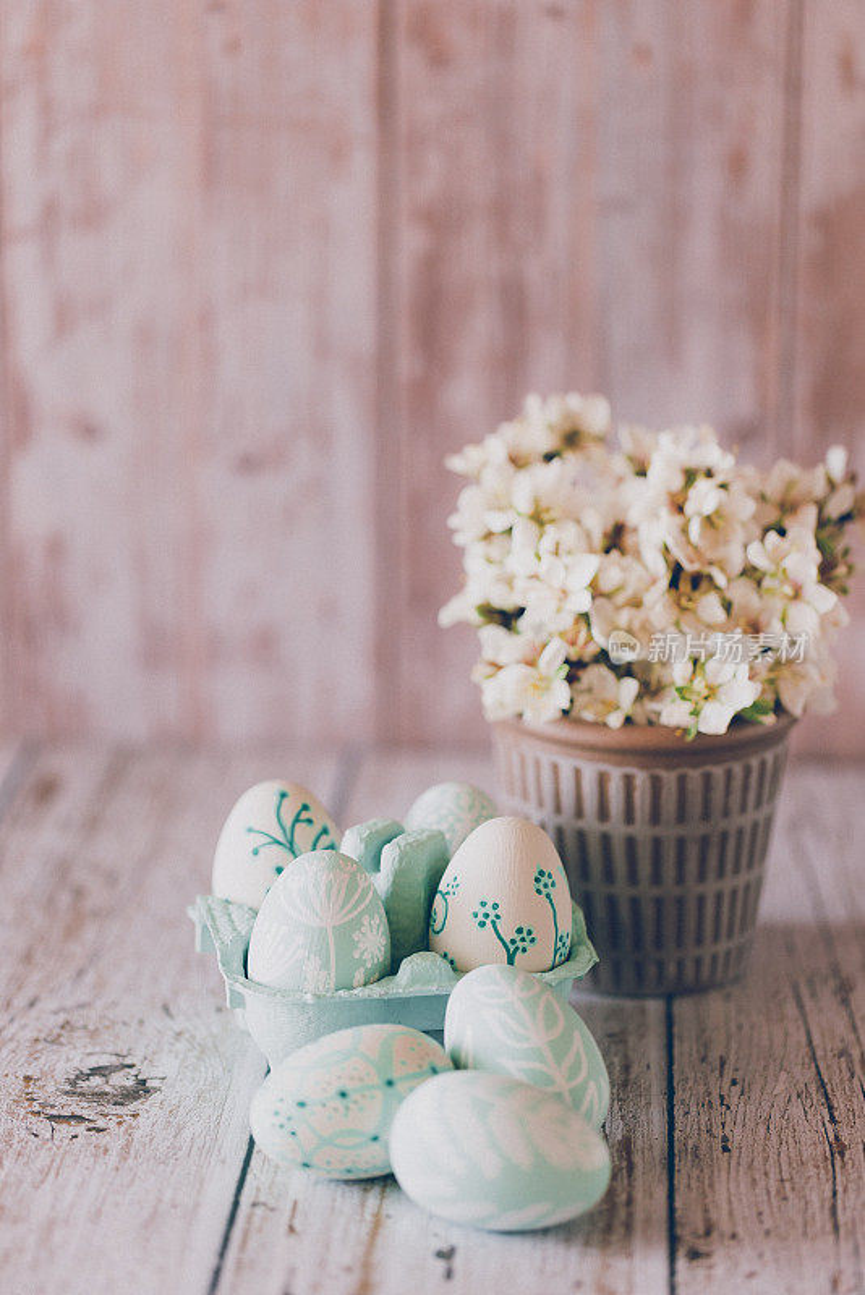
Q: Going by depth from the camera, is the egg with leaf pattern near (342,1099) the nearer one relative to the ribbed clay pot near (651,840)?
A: Yep.
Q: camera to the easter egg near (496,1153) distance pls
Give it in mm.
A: About 594 mm.
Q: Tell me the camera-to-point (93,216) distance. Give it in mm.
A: About 984 mm.
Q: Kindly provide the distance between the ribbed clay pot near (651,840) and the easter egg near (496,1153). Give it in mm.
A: About 173 mm.
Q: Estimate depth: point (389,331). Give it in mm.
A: About 992 mm.
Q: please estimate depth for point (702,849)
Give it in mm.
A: About 747 mm.
